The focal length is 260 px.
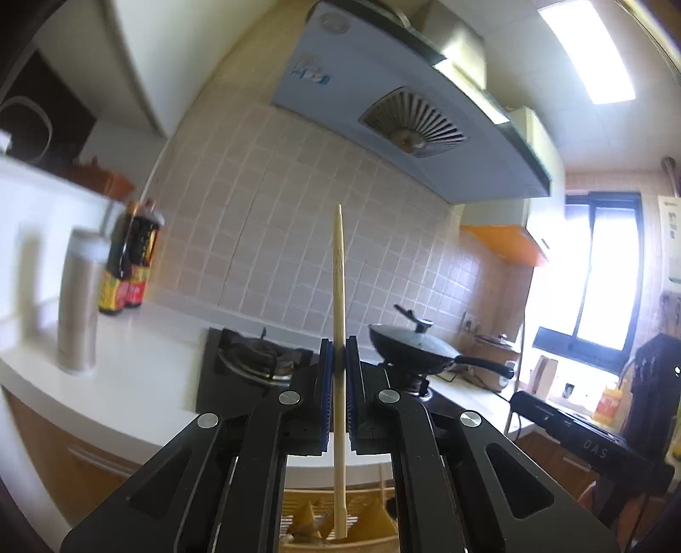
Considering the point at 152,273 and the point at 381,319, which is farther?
the point at 381,319

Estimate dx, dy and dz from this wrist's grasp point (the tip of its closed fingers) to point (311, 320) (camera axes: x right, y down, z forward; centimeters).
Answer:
(-10.1, 9.9, 77.2)

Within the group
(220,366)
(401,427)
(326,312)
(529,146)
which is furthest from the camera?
(326,312)

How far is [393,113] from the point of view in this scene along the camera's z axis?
26.36 inches

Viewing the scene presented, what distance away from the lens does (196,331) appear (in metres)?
0.609

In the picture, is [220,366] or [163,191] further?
[163,191]

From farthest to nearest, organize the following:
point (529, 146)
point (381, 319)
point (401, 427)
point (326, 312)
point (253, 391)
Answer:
point (381, 319)
point (326, 312)
point (529, 146)
point (253, 391)
point (401, 427)

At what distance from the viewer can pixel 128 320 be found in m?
0.462

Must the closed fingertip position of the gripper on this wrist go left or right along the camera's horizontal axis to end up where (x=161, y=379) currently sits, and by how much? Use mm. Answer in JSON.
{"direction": "left", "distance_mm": 292}

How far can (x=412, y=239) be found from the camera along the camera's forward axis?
103.3 centimetres

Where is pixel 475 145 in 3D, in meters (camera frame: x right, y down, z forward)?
(0.421, -0.425, 0.656)

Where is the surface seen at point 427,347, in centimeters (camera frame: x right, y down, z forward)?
(22.8, 17.3, 64.7)

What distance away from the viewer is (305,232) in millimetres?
854

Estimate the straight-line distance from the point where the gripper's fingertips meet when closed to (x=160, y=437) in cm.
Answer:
27.6

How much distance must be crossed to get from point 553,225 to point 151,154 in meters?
1.669

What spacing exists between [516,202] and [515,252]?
0.376 metres

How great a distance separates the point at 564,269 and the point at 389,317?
4.050ft

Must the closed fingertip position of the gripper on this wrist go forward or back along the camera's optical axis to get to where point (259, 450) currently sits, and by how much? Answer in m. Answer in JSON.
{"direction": "back", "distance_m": 0.077}

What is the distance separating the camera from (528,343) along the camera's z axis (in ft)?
4.202

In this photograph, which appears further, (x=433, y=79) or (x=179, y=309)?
(x=179, y=309)

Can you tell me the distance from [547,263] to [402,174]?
0.904m

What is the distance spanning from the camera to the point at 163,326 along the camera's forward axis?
536 mm

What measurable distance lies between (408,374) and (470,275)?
0.740m

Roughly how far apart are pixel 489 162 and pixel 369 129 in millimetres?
433

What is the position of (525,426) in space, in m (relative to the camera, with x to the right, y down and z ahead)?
(0.605, 0.471, 0.599)

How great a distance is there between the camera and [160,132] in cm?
55.7

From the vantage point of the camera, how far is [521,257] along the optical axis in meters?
1.154
